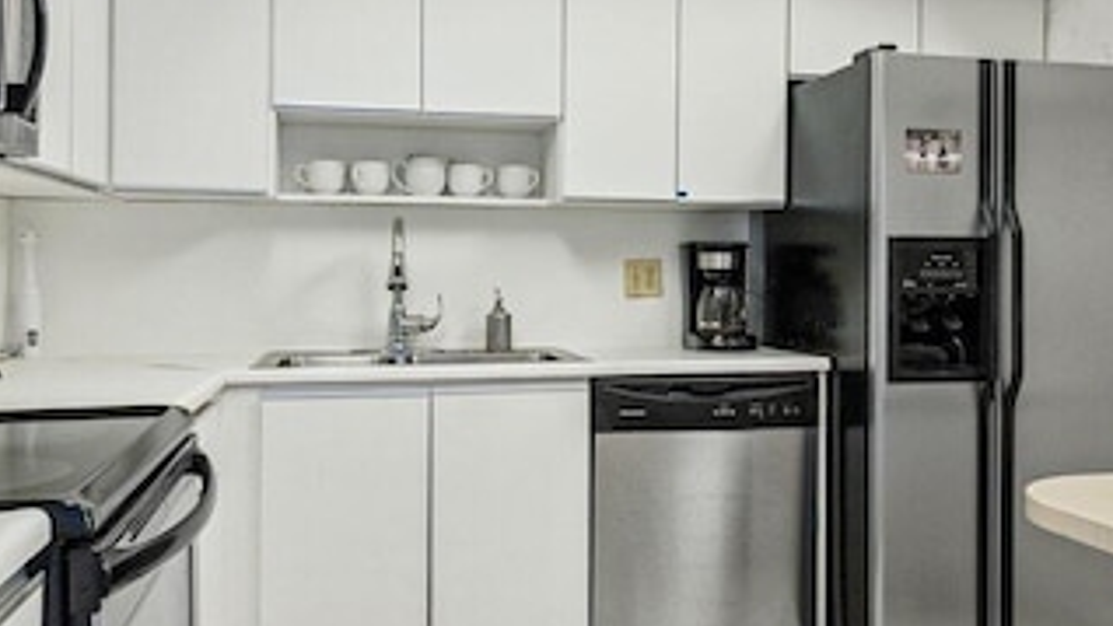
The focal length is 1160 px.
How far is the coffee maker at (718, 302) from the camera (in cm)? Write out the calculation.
Opposite edges: (716, 241), (720, 350)
Real size ≈ 34.1 cm
Size in pixels = √((720 - 716)² + (350 - 241)²) = 109 px
Depth = focal length · real size / size in pixels = 1160 · 34.1 / 109 = 362.9 cm
